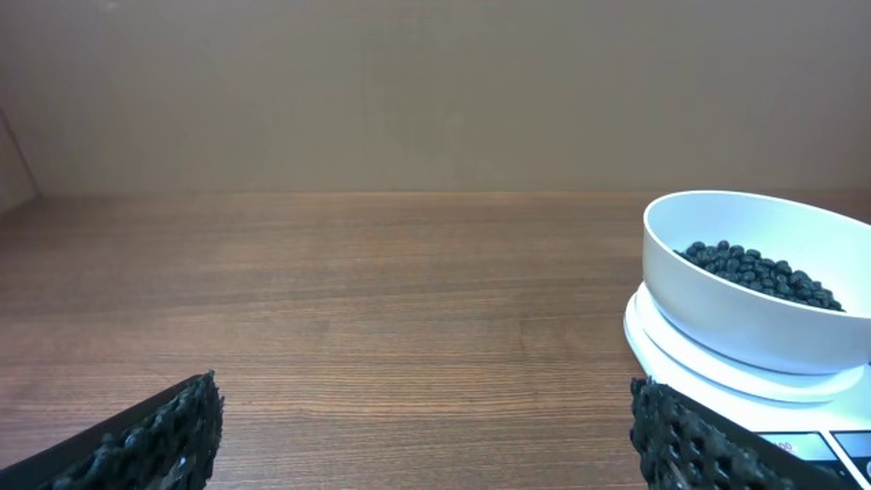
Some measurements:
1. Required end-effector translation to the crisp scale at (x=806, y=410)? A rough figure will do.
right: 230mm, down: 139mm and forward: 129mm
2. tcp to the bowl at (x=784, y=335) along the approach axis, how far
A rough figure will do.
129mm
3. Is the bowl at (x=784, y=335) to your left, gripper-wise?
no
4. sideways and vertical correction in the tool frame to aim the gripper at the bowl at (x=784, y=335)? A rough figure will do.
right: 196mm and down: 81mm
